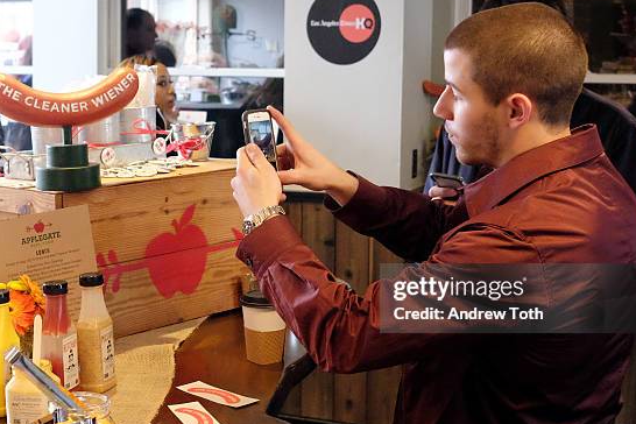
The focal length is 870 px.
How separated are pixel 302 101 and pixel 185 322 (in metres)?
1.66

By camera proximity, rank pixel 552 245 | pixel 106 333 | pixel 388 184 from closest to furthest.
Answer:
pixel 552 245 < pixel 106 333 < pixel 388 184

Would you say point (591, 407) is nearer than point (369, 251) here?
Yes

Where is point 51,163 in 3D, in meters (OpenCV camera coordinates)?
(-0.56, -0.10, 1.82)

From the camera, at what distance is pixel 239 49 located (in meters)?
3.93

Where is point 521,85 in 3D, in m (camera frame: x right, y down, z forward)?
(0.32, -0.20, 1.38)

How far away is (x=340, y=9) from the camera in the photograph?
3.48m

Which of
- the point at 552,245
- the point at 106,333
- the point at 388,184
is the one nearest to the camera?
the point at 552,245

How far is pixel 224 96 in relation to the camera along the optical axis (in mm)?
3966

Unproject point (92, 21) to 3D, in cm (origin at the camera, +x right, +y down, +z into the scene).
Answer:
(-104, -88, 401)

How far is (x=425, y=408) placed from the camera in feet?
4.78

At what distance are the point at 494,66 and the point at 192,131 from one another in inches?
43.4

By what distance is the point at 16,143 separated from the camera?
4.31 meters

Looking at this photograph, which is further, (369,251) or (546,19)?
(369,251)

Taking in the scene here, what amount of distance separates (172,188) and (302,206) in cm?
154

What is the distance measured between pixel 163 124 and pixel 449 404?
7.11 ft

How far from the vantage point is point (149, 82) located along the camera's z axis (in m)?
2.20

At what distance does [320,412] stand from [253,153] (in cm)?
245

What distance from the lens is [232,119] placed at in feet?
12.9

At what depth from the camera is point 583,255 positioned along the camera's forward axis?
1291 mm

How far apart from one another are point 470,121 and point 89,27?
298 cm

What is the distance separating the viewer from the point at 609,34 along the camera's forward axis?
11.8 ft
